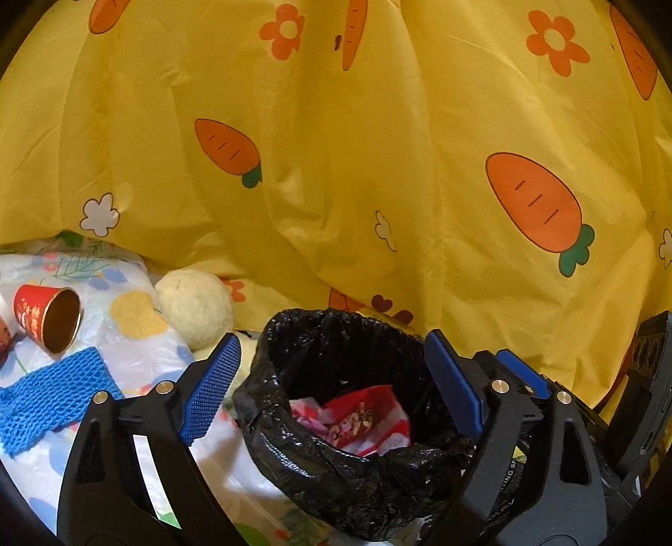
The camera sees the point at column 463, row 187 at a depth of 26.1 centimeters.
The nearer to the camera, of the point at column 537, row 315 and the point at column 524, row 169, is the point at column 524, row 169.
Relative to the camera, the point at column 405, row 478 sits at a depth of 11.8 centimeters.
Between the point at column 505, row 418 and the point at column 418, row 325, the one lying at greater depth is the point at column 418, row 325.
